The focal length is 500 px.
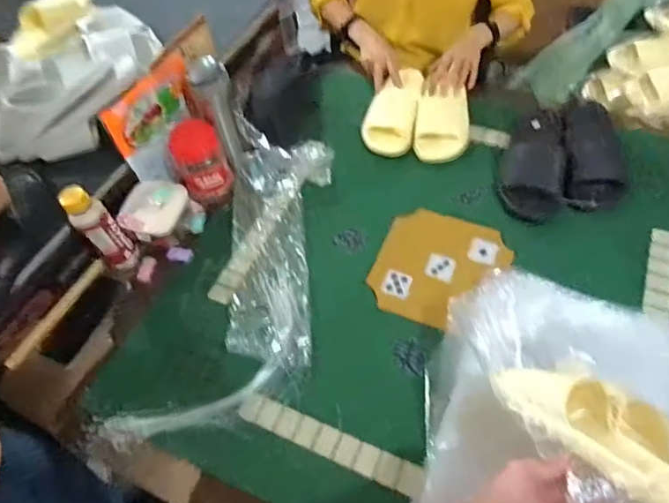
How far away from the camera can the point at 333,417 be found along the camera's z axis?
71.8 centimetres

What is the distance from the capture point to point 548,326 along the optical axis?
0.723 meters

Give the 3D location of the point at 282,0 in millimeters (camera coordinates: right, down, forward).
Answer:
(-147, -709, 1397)

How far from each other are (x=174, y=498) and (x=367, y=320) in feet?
1.182

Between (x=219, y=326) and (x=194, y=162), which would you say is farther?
(x=194, y=162)

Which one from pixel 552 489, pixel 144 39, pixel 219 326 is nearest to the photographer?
pixel 552 489

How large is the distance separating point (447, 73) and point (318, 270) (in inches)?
19.24

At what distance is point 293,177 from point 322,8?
18.74 inches

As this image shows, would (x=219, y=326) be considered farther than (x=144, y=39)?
No

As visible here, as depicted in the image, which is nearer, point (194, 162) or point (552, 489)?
point (552, 489)

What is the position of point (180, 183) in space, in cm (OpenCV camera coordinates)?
(-28.6, -12.5, 92.9)

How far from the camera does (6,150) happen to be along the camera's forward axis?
86.8 cm

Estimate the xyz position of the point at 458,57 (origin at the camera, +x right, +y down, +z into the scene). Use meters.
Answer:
(0.254, -0.397, 1.015)

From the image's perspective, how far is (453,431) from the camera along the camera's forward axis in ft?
2.146

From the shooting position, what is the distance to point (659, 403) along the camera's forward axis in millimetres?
674

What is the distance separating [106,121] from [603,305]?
2.692 ft

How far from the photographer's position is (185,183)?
92.1 cm

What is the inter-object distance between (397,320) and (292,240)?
9.07 inches

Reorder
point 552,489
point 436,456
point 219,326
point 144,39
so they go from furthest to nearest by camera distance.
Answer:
point 144,39
point 219,326
point 436,456
point 552,489

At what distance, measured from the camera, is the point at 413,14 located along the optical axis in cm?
106.5

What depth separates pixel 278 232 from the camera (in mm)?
886

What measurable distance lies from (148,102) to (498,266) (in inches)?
25.29

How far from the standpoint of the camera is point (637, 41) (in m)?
0.993
